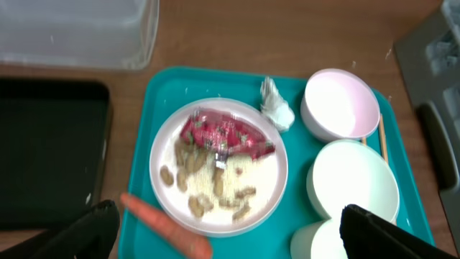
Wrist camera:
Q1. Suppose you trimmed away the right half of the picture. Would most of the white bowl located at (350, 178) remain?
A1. no

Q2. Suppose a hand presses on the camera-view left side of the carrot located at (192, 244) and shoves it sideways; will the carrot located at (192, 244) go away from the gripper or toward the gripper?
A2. toward the gripper

